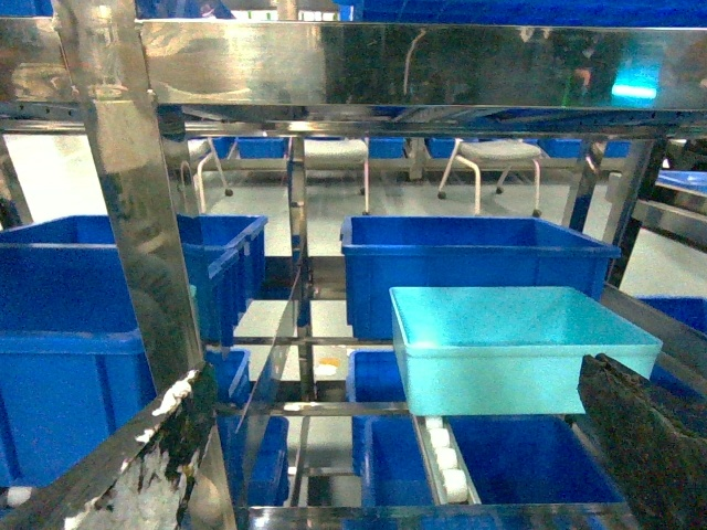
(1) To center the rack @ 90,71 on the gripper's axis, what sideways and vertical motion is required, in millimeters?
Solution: left by 136 mm, up by 45 mm
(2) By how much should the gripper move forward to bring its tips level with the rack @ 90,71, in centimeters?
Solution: approx. 16.1 cm
